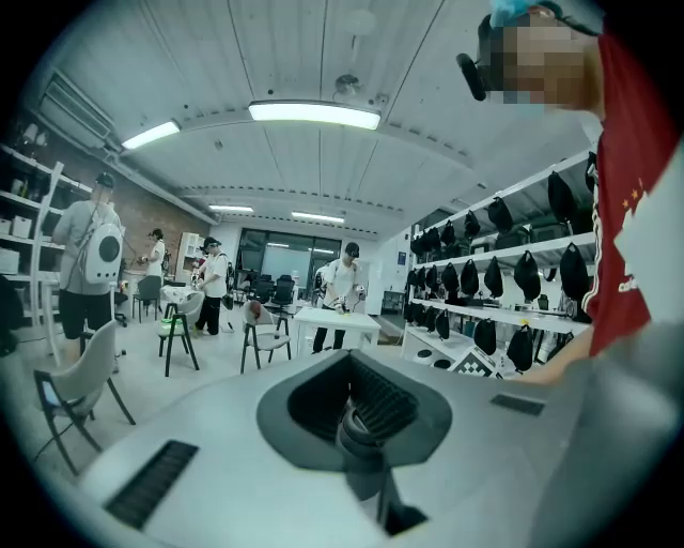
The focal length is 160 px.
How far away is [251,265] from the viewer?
443.7cm

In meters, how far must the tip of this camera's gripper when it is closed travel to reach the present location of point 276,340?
1.69

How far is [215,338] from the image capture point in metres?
1.97

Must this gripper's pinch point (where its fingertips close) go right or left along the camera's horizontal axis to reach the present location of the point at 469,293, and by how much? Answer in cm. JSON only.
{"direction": "right", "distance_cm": 94.9}

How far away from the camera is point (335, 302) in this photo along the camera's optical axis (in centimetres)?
196.1

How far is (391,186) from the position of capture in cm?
262.7

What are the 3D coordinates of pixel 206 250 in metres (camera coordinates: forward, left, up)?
(2.002, 2.106, 0.319)

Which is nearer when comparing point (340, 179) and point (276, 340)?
point (276, 340)

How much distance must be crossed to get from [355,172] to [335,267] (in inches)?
64.09

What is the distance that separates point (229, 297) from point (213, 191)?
264.5 cm

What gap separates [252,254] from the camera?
14.594ft

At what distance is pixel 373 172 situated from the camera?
2332 mm

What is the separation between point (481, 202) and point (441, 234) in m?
0.49

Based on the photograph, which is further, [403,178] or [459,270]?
[403,178]

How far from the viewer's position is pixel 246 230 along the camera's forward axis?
4.43m

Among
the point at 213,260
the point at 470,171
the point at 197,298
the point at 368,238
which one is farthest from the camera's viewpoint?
the point at 368,238

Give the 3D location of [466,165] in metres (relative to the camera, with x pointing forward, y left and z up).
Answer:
(1.509, -1.500, 1.325)

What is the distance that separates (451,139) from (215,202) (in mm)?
5107

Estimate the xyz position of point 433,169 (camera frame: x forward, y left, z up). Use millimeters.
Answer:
(1979, -1294, 1511)

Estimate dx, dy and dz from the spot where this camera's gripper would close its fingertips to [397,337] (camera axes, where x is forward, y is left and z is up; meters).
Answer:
(2.916, -1.022, -1.265)

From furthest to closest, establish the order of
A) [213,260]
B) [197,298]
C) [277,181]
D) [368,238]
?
1. [368,238]
2. [277,181]
3. [213,260]
4. [197,298]

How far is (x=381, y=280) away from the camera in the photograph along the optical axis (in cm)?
469.3

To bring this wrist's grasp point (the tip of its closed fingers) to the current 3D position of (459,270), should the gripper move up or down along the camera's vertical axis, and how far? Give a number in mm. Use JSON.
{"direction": "up", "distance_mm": 70}

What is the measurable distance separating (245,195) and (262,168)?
102.7cm

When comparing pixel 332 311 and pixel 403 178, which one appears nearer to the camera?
pixel 332 311

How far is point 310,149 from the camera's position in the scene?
193.2 cm

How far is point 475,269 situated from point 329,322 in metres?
1.29
